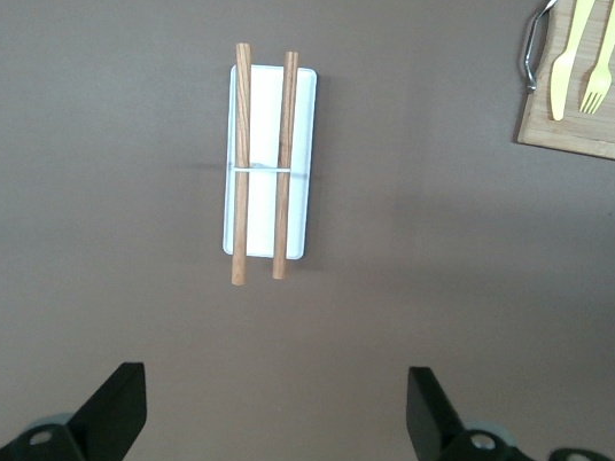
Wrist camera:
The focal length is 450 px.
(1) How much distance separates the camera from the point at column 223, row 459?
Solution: The depth is 25.6 inches.
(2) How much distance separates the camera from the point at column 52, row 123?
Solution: The depth is 22.2 inches.
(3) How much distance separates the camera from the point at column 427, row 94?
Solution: The depth is 21.8 inches.
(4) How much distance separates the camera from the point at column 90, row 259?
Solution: The depth is 23.5 inches.
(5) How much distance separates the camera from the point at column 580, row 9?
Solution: The depth is 20.4 inches.
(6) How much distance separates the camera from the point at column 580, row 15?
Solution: The depth is 20.5 inches.
